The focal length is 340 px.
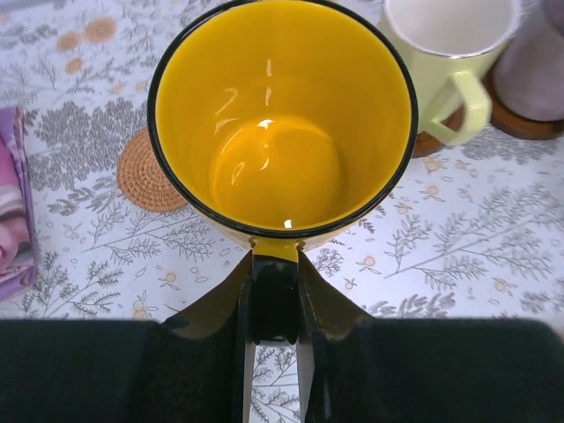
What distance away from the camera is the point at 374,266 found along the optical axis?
0.964 feet

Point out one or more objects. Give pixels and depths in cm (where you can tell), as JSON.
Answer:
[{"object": "yellow cup", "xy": [278, 132], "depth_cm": 16.6}, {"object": "tan coaster", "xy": [145, 172], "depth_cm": 33.5}, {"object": "cream cup", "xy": [441, 53]}]

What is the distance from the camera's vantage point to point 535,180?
303mm

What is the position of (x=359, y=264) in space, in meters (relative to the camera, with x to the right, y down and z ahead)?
(0.065, 0.042, 0.295)

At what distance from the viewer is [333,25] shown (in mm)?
122

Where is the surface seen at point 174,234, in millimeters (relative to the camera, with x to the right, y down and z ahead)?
(-102, 17, 319)

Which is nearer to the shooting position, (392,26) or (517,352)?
(517,352)

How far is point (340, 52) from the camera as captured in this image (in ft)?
0.424

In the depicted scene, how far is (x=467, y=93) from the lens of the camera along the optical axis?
0.697 ft

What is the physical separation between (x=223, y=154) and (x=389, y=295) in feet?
0.635

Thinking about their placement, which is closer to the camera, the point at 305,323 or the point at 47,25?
the point at 305,323

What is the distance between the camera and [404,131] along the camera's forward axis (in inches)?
4.39

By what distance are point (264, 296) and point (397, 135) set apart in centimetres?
7.0

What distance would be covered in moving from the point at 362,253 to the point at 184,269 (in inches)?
6.25

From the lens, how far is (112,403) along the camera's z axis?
3.0 centimetres

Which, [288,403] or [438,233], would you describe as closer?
[288,403]

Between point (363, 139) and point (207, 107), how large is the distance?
0.066 metres

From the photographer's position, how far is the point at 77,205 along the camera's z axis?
1.106ft
